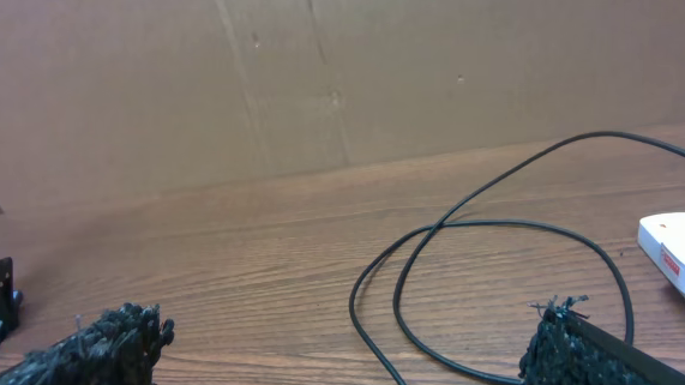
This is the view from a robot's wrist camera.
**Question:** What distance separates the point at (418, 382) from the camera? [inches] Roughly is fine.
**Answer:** about 11 inches

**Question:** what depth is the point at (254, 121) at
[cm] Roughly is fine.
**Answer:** about 66 centimeters

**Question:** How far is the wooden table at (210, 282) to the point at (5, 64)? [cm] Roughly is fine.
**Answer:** about 62 centimeters

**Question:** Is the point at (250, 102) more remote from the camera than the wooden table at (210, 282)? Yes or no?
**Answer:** yes

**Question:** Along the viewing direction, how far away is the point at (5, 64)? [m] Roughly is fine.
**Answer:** about 0.70 meters

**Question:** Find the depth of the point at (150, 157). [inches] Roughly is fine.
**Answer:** about 29 inches

